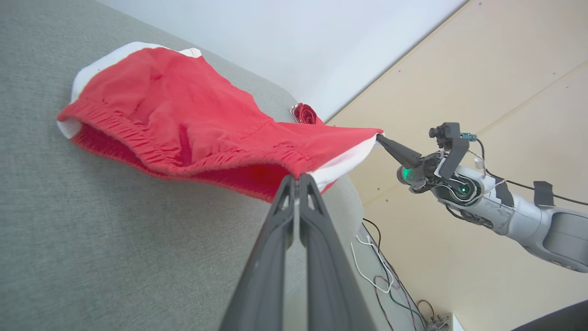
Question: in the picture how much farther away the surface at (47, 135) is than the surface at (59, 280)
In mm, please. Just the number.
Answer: 26

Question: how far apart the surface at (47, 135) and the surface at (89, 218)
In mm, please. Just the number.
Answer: 68

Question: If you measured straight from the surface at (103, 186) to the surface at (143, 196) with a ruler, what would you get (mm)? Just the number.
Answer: 31

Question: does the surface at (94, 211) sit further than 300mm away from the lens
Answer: No.

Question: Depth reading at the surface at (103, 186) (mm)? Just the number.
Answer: 168

